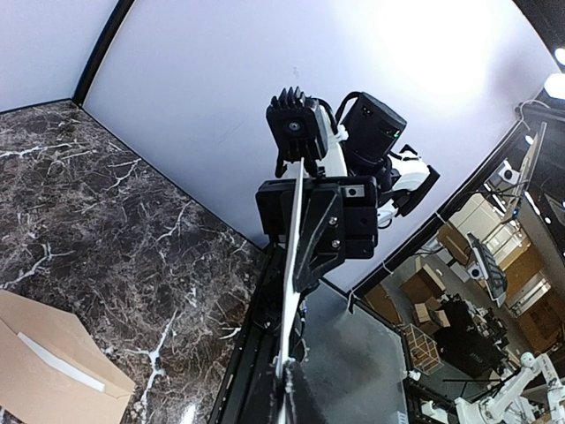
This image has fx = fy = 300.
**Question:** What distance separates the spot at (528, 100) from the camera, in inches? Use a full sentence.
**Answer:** The range from the camera to the spot at (528, 100) is 21 in.

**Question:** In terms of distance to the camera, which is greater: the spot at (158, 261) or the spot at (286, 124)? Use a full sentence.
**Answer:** Ranking the spot at (158, 261) and the spot at (286, 124) by depth, the farther comes out as the spot at (158, 261).

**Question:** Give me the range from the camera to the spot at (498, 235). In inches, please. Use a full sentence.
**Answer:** The depth at the spot at (498, 235) is 151 in.

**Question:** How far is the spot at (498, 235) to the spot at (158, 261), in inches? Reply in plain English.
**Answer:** Straight-line distance, the spot at (498, 235) to the spot at (158, 261): 196 in.

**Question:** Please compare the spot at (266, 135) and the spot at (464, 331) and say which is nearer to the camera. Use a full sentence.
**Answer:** Of the spot at (464, 331) and the spot at (266, 135), the one nearer the lens is the spot at (266, 135).

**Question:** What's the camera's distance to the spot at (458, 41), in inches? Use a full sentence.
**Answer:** From the lens, the spot at (458, 41) is about 21 in away.

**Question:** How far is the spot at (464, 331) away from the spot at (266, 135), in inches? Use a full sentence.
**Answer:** The 3D distance between the spot at (464, 331) and the spot at (266, 135) comes to 129 in.

